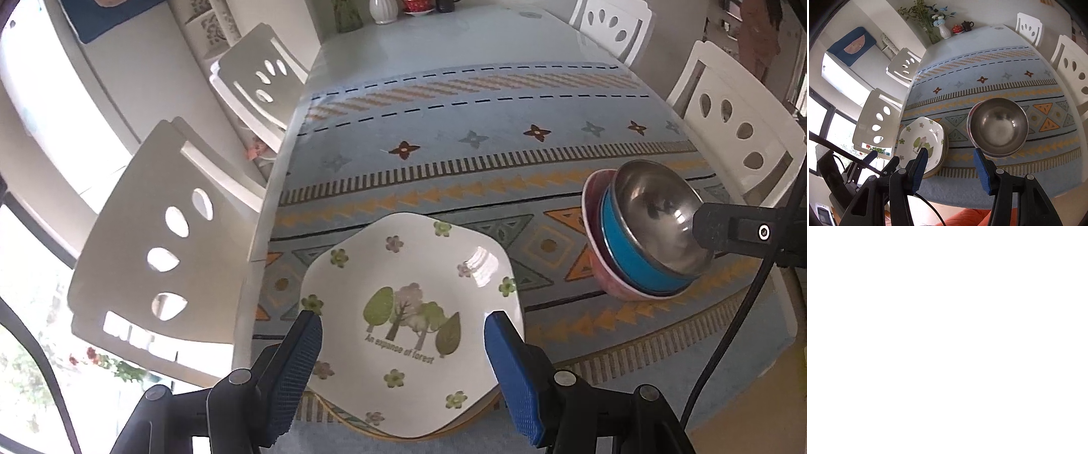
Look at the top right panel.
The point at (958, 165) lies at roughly 285 millimeters from the camera.
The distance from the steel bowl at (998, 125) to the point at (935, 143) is 188 millimeters.
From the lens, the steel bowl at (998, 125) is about 209 millimeters away.
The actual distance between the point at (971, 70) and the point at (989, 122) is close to 315 millimeters.
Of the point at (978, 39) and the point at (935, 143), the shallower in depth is the point at (935, 143).
